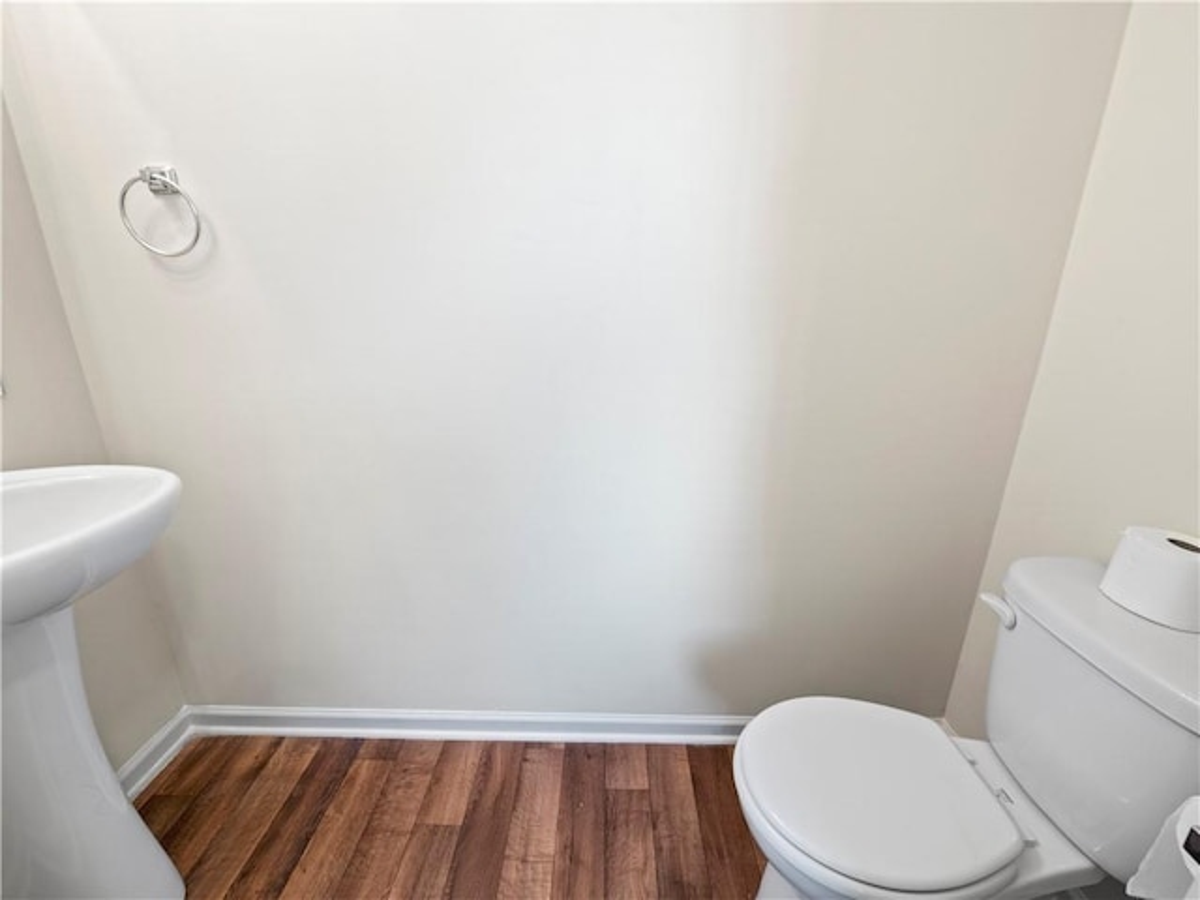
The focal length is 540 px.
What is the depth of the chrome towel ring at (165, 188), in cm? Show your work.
Opposite edges: (160, 165), (160, 258)
Real span ≈ 18.6 cm
Apparent span = 258 - 165 = 93 px
Depth = focal length × real span / apparent span = 540 × 18.6 / 93 = 108.0 cm
